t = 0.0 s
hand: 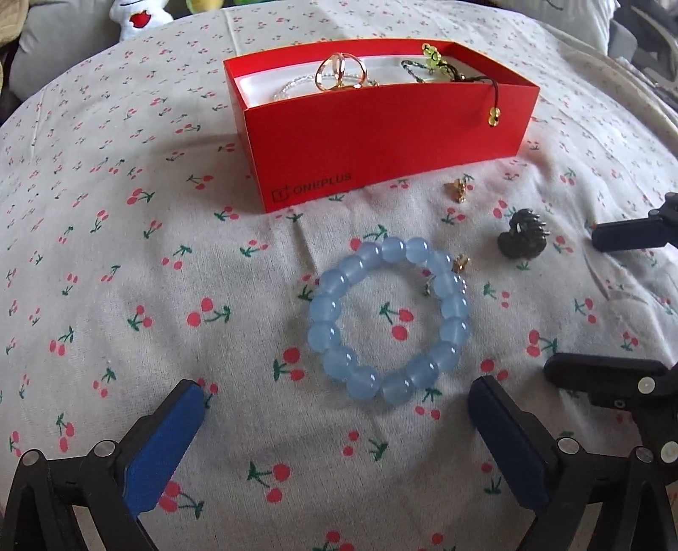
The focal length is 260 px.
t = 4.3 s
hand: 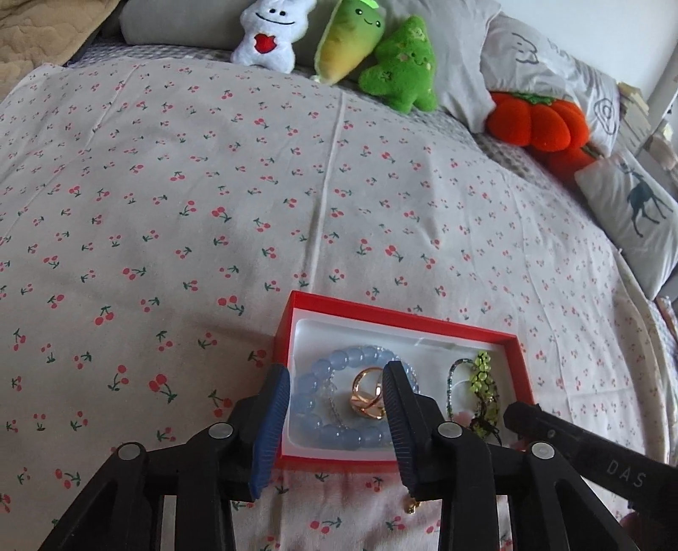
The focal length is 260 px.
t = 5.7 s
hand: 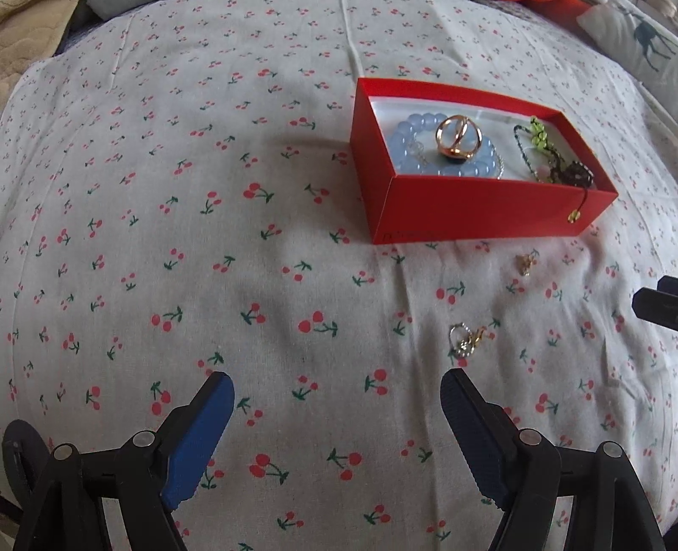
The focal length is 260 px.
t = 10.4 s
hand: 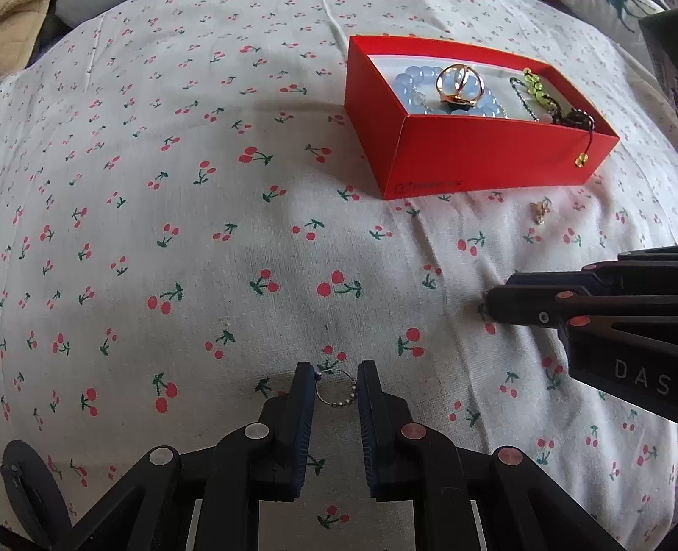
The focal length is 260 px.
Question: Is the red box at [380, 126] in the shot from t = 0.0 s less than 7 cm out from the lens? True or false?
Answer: False

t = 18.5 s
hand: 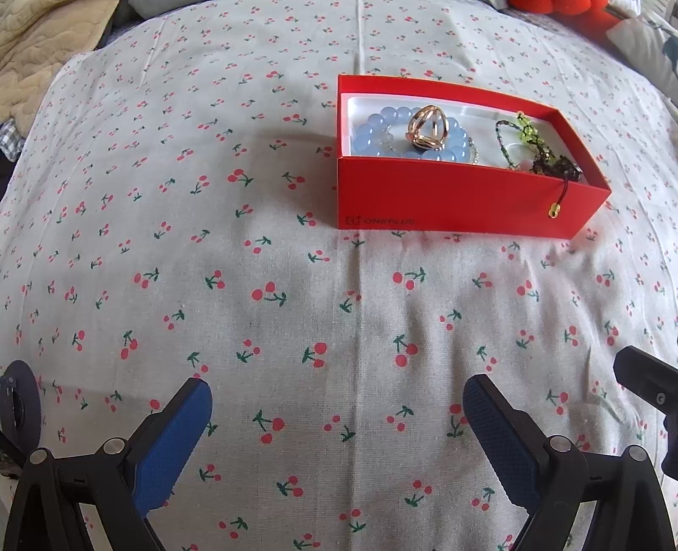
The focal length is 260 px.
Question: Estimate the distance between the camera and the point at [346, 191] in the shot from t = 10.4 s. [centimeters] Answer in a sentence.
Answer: The depth of the point at [346, 191] in the shot from t = 10.4 s is 16.0 cm.

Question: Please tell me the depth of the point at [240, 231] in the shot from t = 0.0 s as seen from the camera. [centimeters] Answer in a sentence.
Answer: Looking through the camera, the point at [240, 231] in the shot from t = 0.0 s is about 13.9 cm away.

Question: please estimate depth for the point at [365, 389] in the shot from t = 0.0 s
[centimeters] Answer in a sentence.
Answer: The z-distance from the camera to the point at [365, 389] in the shot from t = 0.0 s is 10.2 cm.

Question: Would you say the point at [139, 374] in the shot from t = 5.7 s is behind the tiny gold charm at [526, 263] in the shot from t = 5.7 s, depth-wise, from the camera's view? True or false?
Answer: False

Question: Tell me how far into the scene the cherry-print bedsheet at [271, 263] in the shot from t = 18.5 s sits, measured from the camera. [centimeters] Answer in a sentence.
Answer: The distance from the camera to the cherry-print bedsheet at [271, 263] in the shot from t = 18.5 s is 17.2 cm.

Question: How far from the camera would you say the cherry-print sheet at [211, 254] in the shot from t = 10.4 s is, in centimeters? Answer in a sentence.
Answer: From the lens, the cherry-print sheet at [211, 254] in the shot from t = 10.4 s is about 14.0 cm away.

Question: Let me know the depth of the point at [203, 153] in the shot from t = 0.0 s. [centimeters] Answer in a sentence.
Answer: Measured from the camera, the point at [203, 153] in the shot from t = 0.0 s is 17.3 cm away.

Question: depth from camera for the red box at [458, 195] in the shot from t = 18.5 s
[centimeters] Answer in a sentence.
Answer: The range from the camera to the red box at [458, 195] in the shot from t = 18.5 s is 15.8 cm.

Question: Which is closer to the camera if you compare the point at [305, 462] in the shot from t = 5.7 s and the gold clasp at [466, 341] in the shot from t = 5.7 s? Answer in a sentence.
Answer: Between the point at [305, 462] in the shot from t = 5.7 s and the gold clasp at [466, 341] in the shot from t = 5.7 s, the lens is nearest to the point at [305, 462] in the shot from t = 5.7 s.

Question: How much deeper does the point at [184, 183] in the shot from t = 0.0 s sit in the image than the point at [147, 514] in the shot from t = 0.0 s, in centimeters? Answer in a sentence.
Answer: Depth-wise, the point at [184, 183] in the shot from t = 0.0 s exceeds the point at [147, 514] in the shot from t = 0.0 s by 8.2 cm.

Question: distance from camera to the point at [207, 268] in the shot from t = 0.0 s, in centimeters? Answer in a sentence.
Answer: The z-distance from the camera to the point at [207, 268] in the shot from t = 0.0 s is 12.6 cm.

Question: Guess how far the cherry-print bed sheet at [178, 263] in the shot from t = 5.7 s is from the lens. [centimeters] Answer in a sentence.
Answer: The cherry-print bed sheet at [178, 263] in the shot from t = 5.7 s is at a depth of 16.1 cm.

